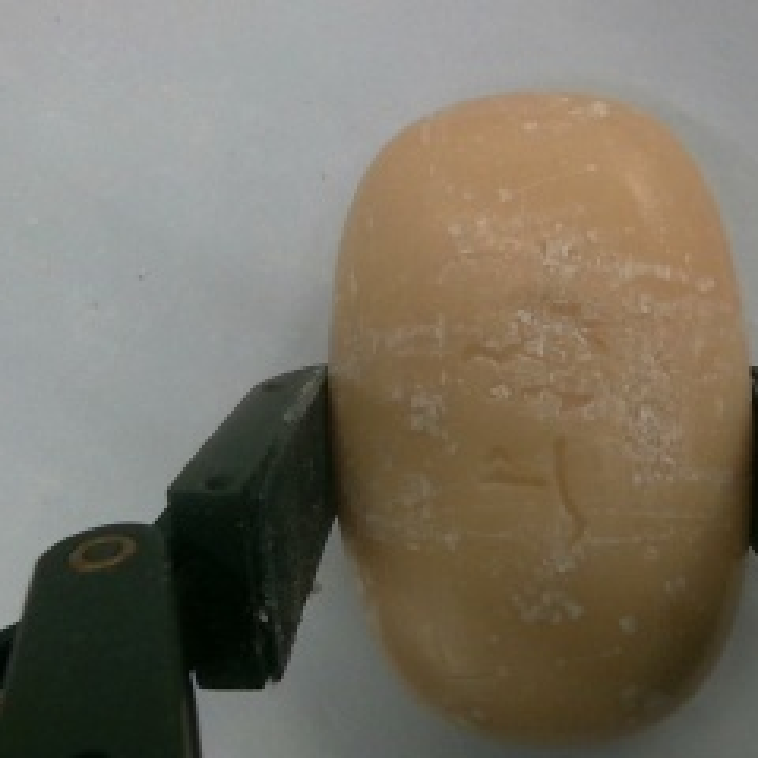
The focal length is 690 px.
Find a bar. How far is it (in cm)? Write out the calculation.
Position in the image: (544, 412)
Edges: (336, 416), (750, 416)
Apparent span = 750 - 336 = 414 px
Physical span ~ 4.8 cm
Depth = focal length * physical span / apparent span = 690 * 4.8 / 414 = 8.0 cm
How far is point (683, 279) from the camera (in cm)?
7.5
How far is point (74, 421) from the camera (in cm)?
11.8
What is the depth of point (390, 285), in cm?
7.7
